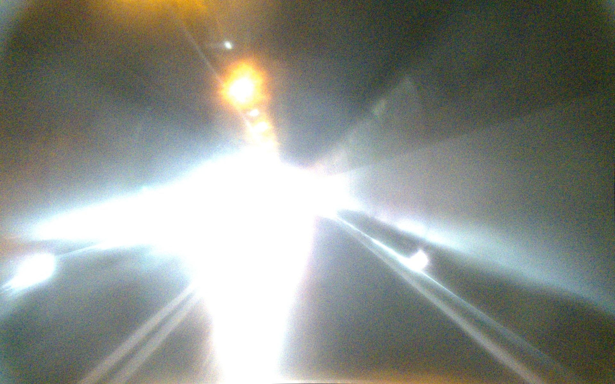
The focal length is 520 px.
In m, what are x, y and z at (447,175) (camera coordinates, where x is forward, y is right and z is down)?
(13.15, 3.42, -0.32)

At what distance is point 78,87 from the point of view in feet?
47.9

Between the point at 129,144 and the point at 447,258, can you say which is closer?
the point at 447,258

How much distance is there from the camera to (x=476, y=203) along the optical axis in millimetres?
10780

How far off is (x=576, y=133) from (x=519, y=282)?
230 centimetres

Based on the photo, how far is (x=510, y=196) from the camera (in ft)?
29.8

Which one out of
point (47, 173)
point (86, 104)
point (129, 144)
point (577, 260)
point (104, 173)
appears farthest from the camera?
point (129, 144)

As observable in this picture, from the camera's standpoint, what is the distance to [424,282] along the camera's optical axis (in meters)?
8.27

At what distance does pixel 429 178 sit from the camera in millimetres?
15101

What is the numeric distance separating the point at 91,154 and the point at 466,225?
11964mm

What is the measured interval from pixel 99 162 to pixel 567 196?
15.1m

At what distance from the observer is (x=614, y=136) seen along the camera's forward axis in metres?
6.19

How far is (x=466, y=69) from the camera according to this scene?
10556 mm

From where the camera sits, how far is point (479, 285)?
7.56m

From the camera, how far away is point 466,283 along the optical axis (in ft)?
25.4

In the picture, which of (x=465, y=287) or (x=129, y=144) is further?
(x=129, y=144)

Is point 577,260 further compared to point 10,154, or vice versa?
point 10,154

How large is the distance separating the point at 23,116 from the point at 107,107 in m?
5.06

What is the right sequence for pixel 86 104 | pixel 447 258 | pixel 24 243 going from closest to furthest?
pixel 24 243 → pixel 447 258 → pixel 86 104

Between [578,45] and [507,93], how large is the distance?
7.90 ft

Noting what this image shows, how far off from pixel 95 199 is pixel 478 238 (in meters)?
12.4

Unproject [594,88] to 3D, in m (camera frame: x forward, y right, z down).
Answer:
(6.45, 3.51, -1.20)

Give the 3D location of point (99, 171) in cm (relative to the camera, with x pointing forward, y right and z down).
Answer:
(1770, -728, -56)
